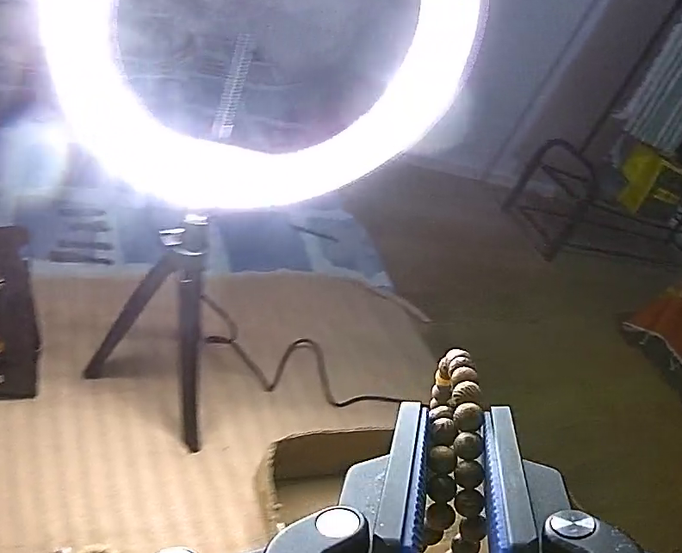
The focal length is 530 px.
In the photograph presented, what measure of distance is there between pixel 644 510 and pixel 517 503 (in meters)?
1.240

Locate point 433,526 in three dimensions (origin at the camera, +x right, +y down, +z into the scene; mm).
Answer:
(18, 53, 103)

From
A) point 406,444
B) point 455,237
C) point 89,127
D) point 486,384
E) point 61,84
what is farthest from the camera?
point 455,237

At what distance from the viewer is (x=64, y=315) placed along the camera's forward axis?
0.493m

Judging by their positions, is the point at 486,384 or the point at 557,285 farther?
the point at 557,285

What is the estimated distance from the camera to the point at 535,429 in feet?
3.678

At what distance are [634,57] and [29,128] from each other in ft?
7.680

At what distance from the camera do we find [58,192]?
654 mm

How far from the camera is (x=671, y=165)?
6.168 ft

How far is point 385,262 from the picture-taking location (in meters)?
1.460

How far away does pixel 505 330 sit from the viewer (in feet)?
4.612

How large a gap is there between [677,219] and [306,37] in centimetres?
243.1

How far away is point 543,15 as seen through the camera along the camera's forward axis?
175.5 centimetres

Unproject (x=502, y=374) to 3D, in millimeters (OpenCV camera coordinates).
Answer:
(392, 243, 1248)

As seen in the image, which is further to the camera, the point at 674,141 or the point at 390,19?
the point at 674,141

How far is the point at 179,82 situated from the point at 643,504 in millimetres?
1249

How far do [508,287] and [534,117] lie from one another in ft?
3.036

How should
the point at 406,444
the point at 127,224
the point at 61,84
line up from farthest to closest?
the point at 127,224
the point at 61,84
the point at 406,444

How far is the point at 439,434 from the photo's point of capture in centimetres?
11.2

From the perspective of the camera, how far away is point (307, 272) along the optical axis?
0.722 m

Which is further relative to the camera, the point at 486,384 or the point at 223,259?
the point at 486,384

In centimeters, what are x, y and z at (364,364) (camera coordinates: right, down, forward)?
(2.6, 10.1, 61.0)

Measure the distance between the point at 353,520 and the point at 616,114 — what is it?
1.956 m
